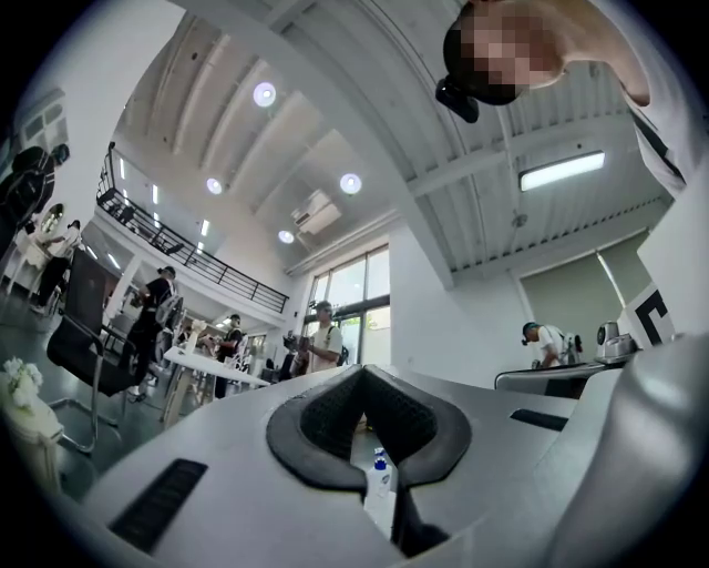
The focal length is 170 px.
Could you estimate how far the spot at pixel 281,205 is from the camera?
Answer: Close to 497.6 cm.
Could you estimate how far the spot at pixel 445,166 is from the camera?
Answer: Close to 127.5 cm.
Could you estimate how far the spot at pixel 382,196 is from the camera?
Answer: Close to 430.9 cm.
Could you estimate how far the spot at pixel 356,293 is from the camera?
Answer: Close to 435.3 cm.
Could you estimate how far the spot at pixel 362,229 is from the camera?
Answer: Close to 440.9 cm.
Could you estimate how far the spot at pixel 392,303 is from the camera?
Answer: Close to 330.5 cm.
